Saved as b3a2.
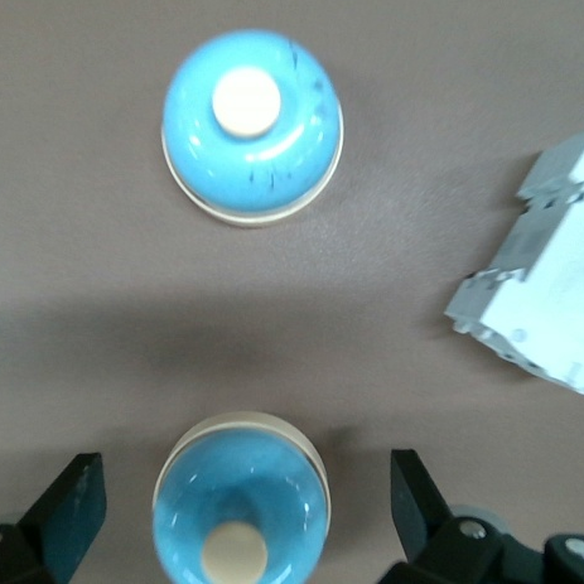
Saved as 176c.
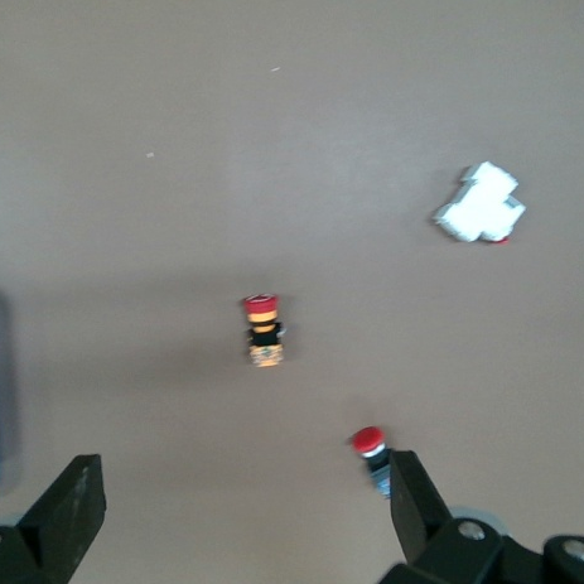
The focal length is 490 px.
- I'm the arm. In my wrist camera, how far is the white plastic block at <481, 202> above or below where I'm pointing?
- 104 millimeters up
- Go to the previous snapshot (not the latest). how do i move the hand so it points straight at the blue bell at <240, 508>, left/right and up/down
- 1 millimeter to the left, then 7 millimeters down
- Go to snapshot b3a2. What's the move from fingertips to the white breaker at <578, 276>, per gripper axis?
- 102 millimeters to the right, then 63 millimeters up, then 9 millimeters back
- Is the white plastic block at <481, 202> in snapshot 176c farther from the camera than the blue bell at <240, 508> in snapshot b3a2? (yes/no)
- Yes
